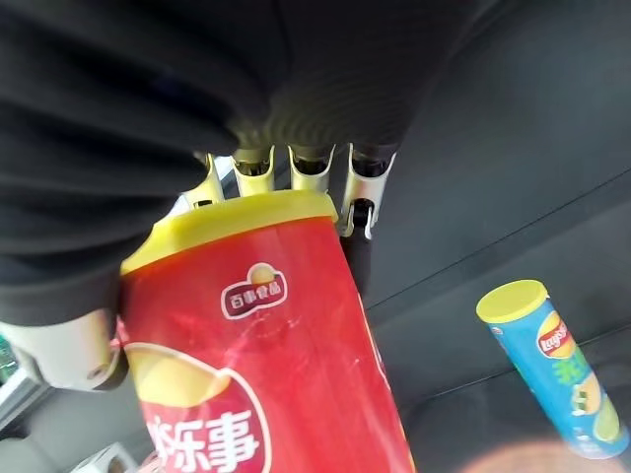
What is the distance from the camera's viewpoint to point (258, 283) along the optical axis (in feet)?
0.337

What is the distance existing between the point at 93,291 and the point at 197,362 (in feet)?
0.134

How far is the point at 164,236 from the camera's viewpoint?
10.0 centimetres

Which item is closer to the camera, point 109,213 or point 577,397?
point 109,213

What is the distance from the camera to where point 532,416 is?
37.5cm

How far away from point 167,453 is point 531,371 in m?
0.350

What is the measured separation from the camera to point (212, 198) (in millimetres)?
128

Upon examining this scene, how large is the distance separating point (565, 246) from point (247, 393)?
0.535m

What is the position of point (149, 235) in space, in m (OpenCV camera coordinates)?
(-0.040, -0.005, 0.081)

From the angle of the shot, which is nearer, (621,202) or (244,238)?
(244,238)

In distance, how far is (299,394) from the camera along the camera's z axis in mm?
104

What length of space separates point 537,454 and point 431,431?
137 mm

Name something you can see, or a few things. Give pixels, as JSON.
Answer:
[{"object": "blue can", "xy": [553, 367]}]

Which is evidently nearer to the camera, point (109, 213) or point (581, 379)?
point (109, 213)

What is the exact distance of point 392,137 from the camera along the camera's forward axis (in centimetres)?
9.7

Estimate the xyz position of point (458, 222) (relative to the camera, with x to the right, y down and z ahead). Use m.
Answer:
(0.250, -0.049, 0.487)

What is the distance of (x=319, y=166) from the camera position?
0.131m

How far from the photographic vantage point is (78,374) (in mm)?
93
